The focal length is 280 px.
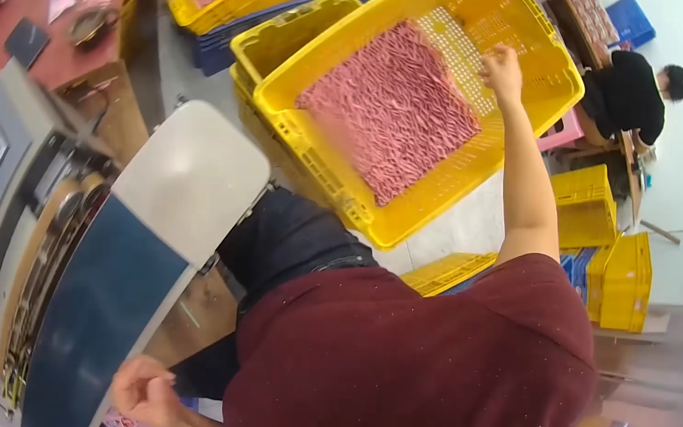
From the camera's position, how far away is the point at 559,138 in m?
1.307

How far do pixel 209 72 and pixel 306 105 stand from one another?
47.5cm

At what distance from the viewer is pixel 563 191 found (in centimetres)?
129.5

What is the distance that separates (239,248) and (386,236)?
291 mm

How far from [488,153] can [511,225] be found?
0.245 m

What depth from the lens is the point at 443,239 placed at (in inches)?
50.20

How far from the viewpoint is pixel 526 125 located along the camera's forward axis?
13.41 inches

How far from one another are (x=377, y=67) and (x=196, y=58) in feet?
2.186

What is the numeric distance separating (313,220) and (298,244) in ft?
0.178

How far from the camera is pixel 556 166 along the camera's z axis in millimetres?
2042

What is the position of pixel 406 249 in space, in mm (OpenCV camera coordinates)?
(277, 156, 1185)

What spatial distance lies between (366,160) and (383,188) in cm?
8.4

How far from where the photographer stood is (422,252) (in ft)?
3.977

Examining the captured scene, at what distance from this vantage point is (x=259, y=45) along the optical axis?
1.957 feet

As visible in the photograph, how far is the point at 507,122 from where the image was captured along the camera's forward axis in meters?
0.367

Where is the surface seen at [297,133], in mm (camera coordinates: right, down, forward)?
(-78, -142, 486)

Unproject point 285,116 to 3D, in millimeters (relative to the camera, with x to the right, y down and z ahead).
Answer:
(-100, -174, 480)

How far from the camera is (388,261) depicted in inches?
46.82
